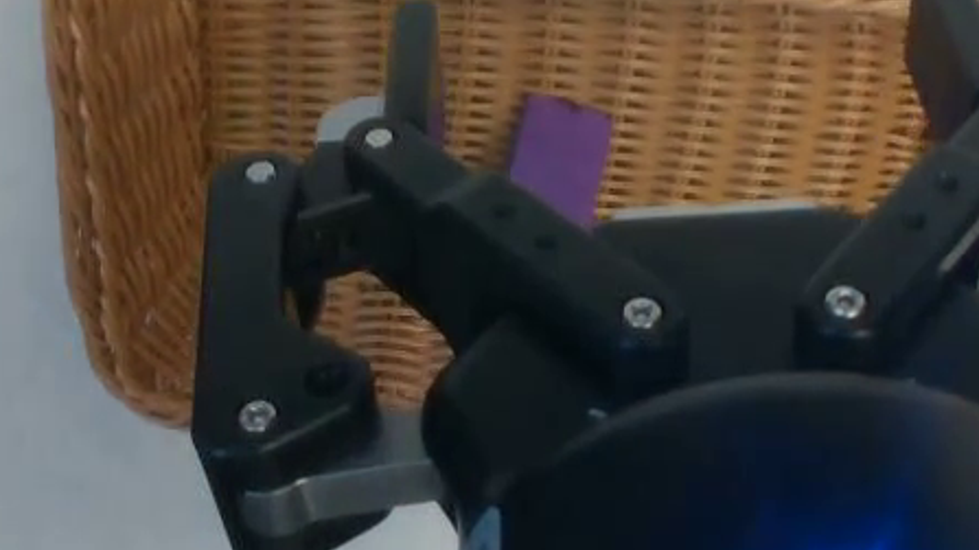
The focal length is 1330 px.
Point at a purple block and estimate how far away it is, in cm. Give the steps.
Pixel: (566, 139)
Edges: (513, 149), (603, 169)
Size in the image = √((603 − 513)² + (169 − 149)²) = 92 px
True size ≈ 3.0 cm
Depth = focal length × true size ÷ size in the image = 1330 × 3.0 ÷ 92 = 43.4 cm
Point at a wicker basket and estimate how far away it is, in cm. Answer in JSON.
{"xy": [220, 9], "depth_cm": 42.0}
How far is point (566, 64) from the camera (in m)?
0.43
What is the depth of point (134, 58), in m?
0.40
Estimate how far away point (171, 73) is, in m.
0.42
